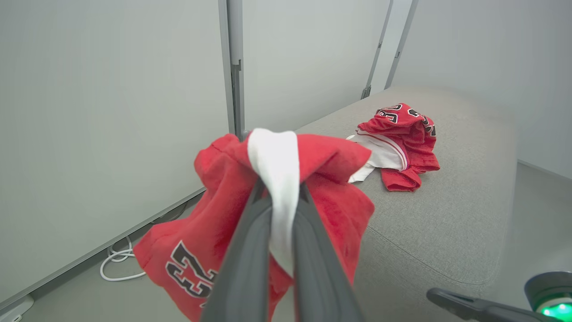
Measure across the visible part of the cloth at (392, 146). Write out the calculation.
True size ≈ 17.3 cm
Opposite edges: (391, 106), (395, 190)
Size in pixels = √((395 − 391)² + (190 − 106)²) = 84 px
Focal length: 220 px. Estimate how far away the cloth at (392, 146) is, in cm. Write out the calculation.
Depth = focal length × true size ÷ size in pixels = 220 × 17.3 ÷ 84 = 45.3 cm
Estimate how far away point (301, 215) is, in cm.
7.3
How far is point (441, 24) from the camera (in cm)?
108.5
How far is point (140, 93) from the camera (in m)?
0.52
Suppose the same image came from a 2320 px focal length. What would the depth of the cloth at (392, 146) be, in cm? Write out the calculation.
Depth = focal length × true size ÷ size in pixels = 2320 × 17.3 ÷ 84 = 477.8 cm
